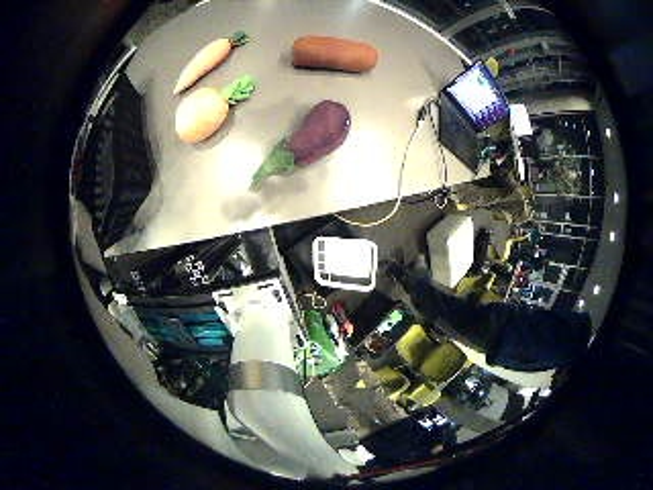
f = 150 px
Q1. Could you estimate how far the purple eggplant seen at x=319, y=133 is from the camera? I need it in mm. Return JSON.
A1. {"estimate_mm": 243}

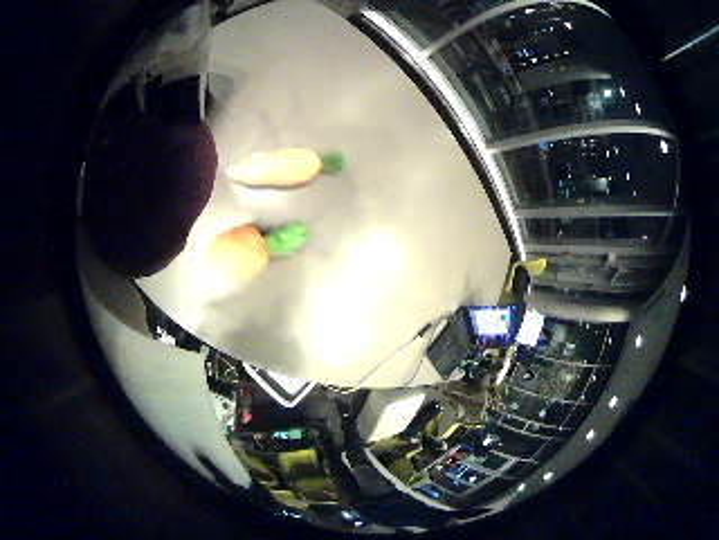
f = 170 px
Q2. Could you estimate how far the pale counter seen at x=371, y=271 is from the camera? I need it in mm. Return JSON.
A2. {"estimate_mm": 408}

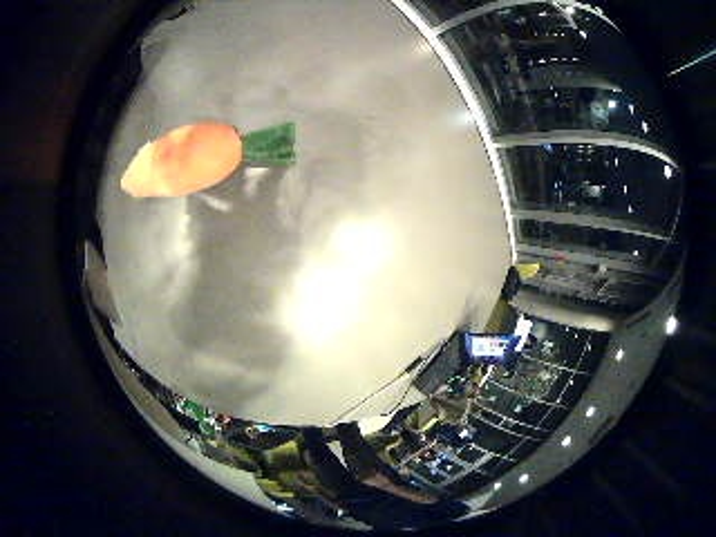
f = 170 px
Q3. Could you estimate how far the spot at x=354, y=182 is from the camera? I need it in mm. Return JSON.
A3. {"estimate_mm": 232}

